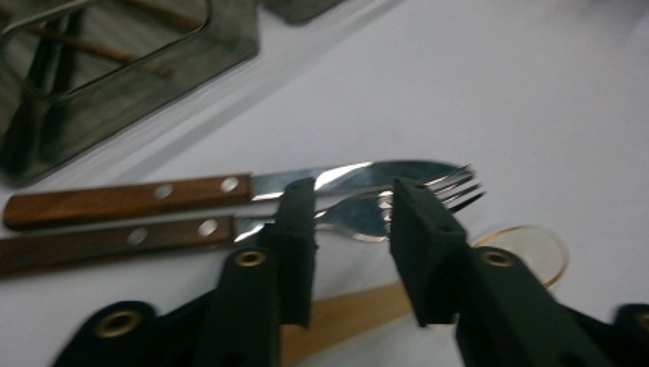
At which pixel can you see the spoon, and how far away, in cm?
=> column 528, row 245, 15.0 cm
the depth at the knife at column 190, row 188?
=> It's roughly 14.5 cm from the lens.
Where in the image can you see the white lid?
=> This photo doesn't show any white lid.
